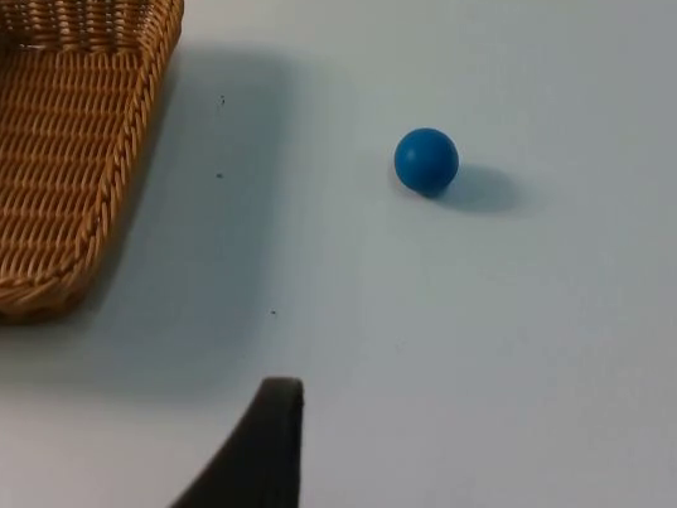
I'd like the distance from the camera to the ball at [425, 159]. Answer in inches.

19.0 in

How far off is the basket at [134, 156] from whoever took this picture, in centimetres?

44.8 cm

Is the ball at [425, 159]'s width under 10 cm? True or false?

True

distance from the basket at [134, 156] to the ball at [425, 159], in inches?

7.0 in

